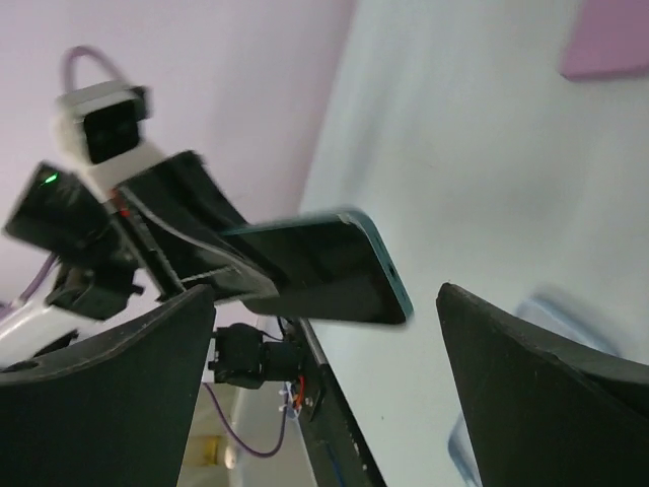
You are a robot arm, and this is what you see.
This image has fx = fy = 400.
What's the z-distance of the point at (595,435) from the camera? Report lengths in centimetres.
That's 6.2 centimetres.
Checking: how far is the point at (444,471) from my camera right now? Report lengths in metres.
I'd say 0.330 metres.
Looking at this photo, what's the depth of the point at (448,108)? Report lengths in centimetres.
Approximately 39.8 centimetres.
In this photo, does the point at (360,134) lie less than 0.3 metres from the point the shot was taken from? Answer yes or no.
No
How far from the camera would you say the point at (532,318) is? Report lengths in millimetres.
I'd estimate 275 millimetres.
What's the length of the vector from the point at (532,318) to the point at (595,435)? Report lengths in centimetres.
About 23.7 centimetres.
